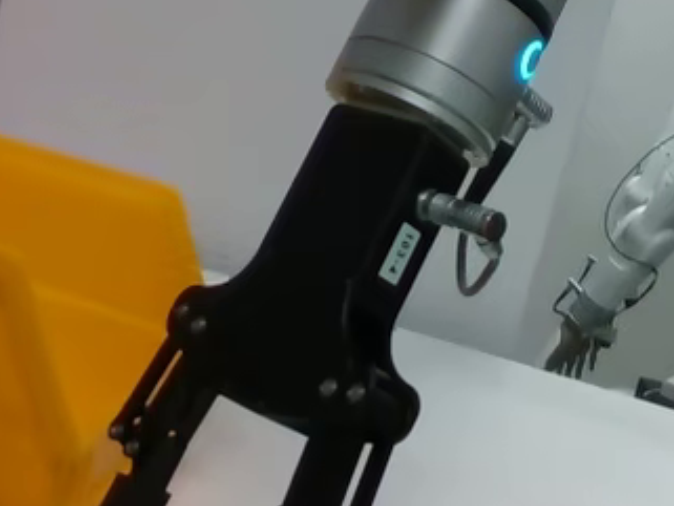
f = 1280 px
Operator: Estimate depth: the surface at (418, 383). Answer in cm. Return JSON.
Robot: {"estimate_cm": 75.1}
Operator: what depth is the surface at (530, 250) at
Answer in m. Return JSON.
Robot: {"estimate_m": 0.875}
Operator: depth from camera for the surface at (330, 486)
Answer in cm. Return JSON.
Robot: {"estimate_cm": 36.8}
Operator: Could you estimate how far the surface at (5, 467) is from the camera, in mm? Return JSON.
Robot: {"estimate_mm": 456}
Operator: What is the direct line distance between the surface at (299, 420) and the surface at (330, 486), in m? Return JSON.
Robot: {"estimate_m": 0.020}
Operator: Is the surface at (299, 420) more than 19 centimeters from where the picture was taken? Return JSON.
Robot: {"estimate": true}
